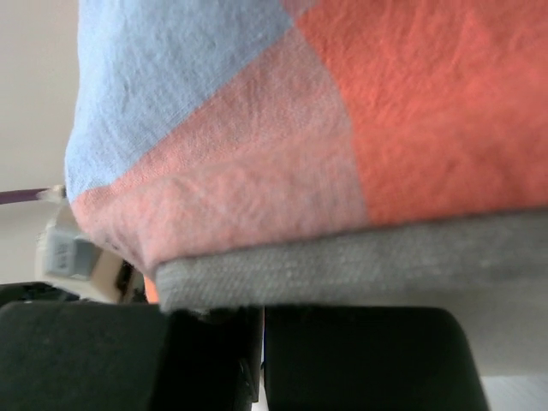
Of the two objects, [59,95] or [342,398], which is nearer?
[342,398]

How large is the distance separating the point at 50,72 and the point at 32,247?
1.151 ft

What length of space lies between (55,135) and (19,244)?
0.778ft

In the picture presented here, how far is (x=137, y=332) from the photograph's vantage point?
3.2 cm

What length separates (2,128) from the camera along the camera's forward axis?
1.886 ft

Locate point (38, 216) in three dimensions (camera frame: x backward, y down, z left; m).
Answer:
(-0.665, 0.026, 0.486)

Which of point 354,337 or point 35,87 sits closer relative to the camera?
point 354,337

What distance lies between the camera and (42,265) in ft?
0.646

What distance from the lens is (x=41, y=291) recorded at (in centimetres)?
28.6

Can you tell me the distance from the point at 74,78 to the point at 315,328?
0.722 metres

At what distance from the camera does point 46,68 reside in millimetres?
572

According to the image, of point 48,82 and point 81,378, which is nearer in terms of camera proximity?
point 81,378

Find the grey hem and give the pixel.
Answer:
(368, 261)

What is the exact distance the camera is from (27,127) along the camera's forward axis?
59.4 centimetres

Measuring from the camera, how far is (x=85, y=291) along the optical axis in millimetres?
214

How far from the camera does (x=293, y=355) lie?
31 millimetres

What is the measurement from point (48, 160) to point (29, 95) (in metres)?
0.120

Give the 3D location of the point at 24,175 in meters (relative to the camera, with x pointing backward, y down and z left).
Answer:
(-0.622, -0.051, 0.482)
